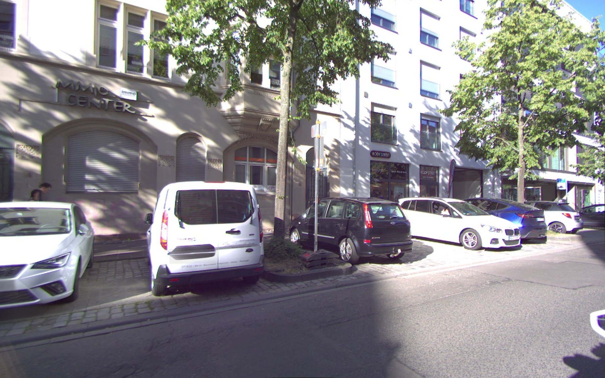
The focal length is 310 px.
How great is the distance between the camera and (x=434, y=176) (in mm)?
19267

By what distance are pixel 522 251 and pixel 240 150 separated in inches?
419

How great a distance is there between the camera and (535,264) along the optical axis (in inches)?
283

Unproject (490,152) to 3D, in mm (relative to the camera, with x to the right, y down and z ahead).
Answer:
(9866, -1983, 16453)

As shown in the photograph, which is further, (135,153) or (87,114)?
(135,153)

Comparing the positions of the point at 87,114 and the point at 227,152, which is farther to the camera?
the point at 227,152

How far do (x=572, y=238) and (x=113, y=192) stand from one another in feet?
55.0

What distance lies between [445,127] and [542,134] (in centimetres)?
593

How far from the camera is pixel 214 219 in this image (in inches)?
190

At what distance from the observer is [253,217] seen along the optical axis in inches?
206

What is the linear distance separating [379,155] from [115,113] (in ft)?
38.8

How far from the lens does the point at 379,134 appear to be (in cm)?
1659

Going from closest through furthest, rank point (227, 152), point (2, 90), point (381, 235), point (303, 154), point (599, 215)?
point (381, 235) < point (2, 90) < point (227, 152) < point (303, 154) < point (599, 215)

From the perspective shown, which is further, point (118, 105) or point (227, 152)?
point (227, 152)

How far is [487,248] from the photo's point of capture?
9.44 metres

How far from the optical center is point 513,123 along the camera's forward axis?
15825 millimetres

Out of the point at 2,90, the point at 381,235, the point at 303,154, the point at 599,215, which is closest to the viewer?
the point at 381,235

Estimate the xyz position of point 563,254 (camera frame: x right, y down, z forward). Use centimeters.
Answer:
(720, 170, 865)

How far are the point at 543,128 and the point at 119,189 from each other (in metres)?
17.6

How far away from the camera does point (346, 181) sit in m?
15.1

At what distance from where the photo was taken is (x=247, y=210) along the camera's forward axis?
17.1 feet

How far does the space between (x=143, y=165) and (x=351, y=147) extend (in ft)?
30.2

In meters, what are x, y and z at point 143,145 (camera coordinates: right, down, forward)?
(-5.60, -1.54, 10.78)
